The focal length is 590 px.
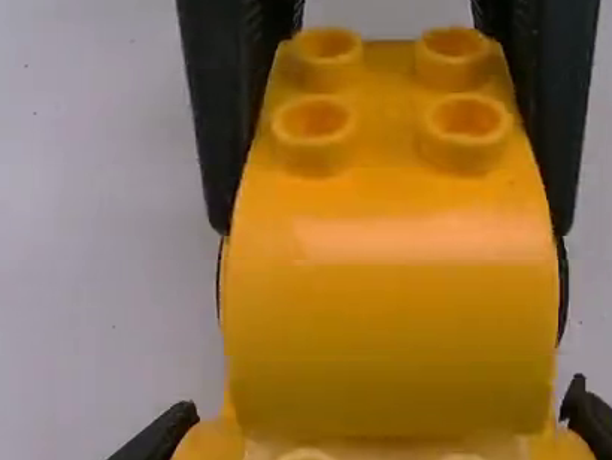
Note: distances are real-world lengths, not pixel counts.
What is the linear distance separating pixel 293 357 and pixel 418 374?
0.044 ft

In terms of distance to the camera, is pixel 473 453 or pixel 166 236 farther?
pixel 166 236

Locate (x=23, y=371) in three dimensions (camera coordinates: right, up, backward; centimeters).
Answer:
(-5.5, -2.8, -12.3)

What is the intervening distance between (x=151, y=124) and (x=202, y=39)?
10.5 cm

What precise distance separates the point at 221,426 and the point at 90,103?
131 mm

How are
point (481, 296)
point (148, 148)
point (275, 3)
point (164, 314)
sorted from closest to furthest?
point (481, 296), point (275, 3), point (164, 314), point (148, 148)

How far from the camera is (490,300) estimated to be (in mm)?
59

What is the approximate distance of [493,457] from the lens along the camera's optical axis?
0.201ft

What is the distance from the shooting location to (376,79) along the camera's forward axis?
79 mm

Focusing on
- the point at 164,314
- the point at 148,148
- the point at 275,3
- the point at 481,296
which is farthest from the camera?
the point at 148,148

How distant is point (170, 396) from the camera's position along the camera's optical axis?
0.12m

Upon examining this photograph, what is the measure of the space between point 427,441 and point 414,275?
0.062 feet

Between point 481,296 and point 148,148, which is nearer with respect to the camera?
point 481,296

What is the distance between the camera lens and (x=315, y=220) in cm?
6.4

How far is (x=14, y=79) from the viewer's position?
19.0 centimetres

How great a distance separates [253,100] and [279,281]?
2.5cm

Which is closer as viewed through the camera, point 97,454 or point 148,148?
point 97,454

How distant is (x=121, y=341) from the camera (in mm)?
125

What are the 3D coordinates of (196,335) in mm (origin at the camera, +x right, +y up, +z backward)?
(-22, -22, -124)

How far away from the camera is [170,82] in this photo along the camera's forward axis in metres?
0.18

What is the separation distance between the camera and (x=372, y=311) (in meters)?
0.06

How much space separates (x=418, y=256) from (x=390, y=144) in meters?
0.02

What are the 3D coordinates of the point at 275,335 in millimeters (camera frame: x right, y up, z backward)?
(-3, -11, -62)
